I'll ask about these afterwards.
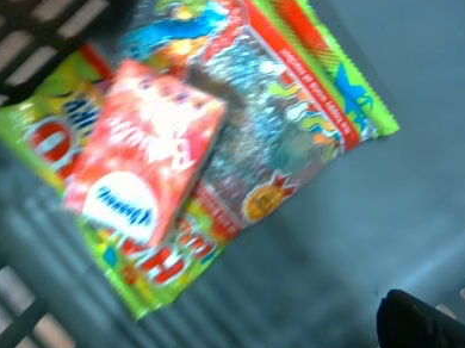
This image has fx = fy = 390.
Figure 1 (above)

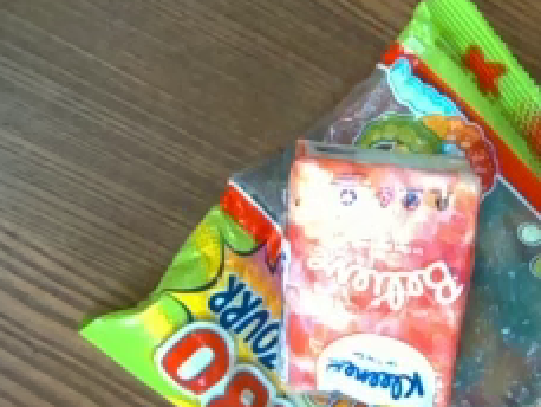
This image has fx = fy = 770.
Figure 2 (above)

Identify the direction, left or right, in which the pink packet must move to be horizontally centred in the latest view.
Left
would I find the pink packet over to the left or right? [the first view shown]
Left
